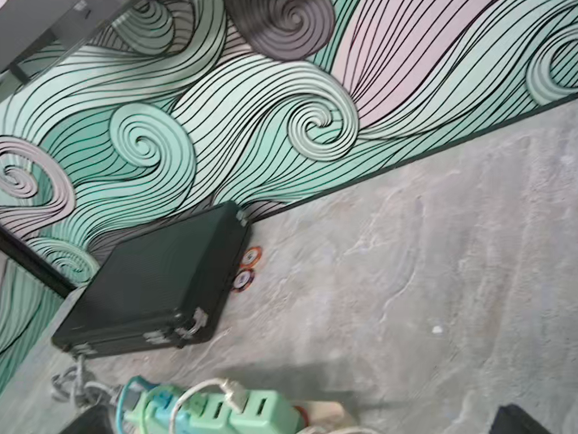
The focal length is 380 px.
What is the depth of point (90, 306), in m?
0.598
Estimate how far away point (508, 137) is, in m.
0.474
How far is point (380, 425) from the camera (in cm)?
31.6
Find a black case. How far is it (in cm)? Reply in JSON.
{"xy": [152, 300], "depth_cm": 51.6}
